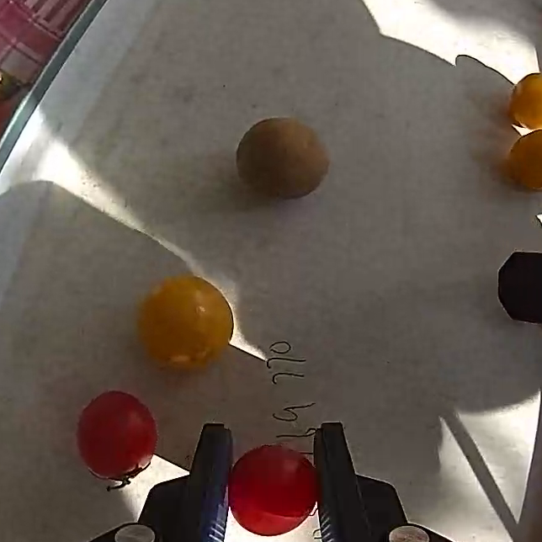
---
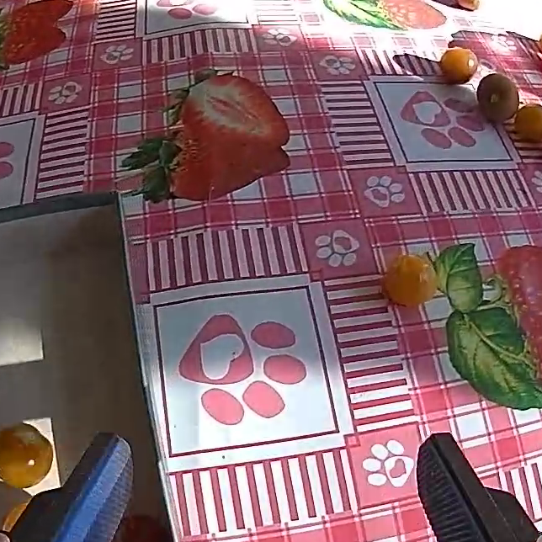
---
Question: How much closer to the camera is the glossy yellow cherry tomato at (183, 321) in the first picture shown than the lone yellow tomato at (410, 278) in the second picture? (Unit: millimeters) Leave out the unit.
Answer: 83

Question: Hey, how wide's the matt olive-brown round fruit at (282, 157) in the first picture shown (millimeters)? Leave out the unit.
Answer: 26

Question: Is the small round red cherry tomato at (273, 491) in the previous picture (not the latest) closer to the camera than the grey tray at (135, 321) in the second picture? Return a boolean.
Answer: true

